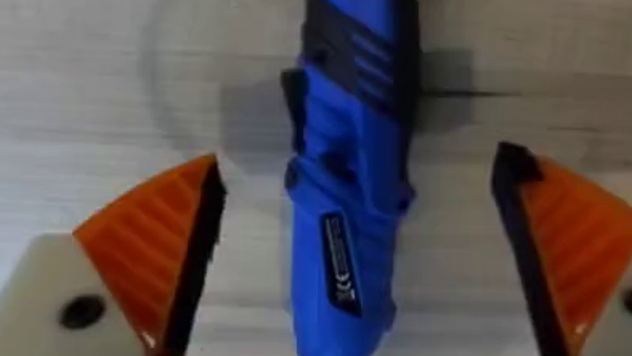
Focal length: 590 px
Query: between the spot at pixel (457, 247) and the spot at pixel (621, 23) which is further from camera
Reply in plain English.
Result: Looking at the spot at pixel (457, 247) and the spot at pixel (621, 23), the one further back is the spot at pixel (457, 247).
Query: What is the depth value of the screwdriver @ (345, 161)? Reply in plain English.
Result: The screwdriver @ (345, 161) sits 9.2 in from the camera.
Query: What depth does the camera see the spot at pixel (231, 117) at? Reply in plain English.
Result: The distance from the camera to the spot at pixel (231, 117) is 11.1 in.
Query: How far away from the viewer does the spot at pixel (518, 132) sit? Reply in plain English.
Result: From where the picture was taken, the spot at pixel (518, 132) is about 10.9 in away.
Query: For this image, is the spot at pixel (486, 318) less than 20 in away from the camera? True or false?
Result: True.
